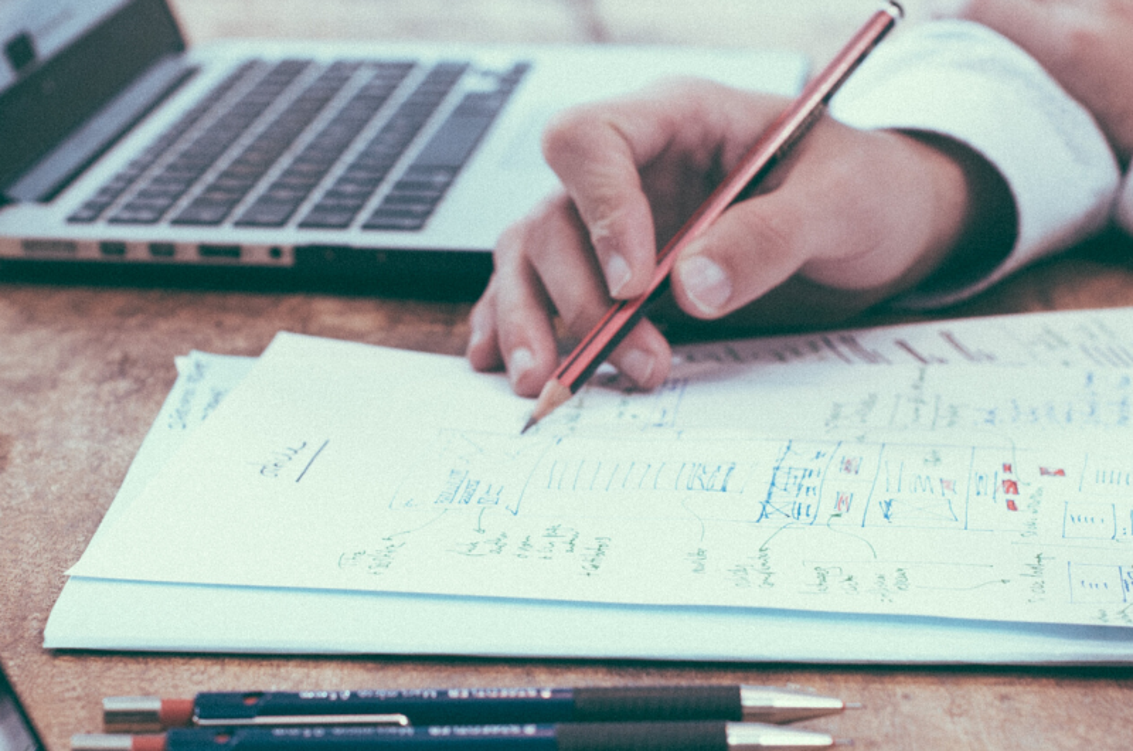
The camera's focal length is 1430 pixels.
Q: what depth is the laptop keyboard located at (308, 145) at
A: 46.2 cm
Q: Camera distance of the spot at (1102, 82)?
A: 43.5 cm
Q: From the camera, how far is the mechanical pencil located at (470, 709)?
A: 28.1 cm
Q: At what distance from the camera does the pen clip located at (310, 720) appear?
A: 28.1 cm
